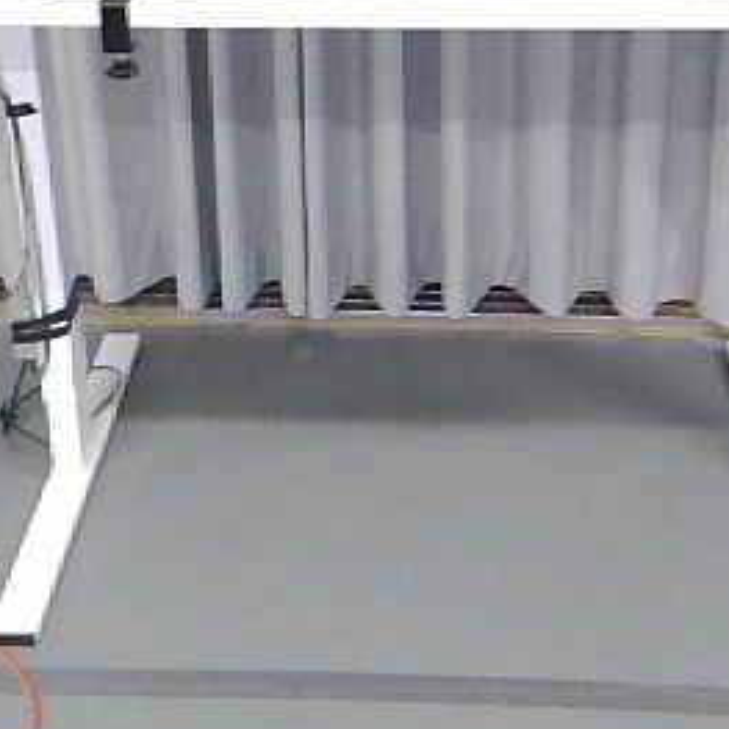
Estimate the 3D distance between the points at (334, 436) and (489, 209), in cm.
48.0
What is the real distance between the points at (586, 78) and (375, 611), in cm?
89.5
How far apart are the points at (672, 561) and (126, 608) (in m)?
0.746
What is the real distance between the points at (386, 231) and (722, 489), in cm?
70.1
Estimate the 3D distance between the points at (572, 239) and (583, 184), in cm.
9.6
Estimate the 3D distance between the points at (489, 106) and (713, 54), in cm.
37.2
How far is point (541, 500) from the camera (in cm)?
199.4
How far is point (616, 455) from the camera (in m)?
2.069
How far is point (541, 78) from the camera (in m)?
2.192
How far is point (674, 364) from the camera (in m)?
2.294
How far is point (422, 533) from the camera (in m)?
1.911
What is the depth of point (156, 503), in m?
1.999
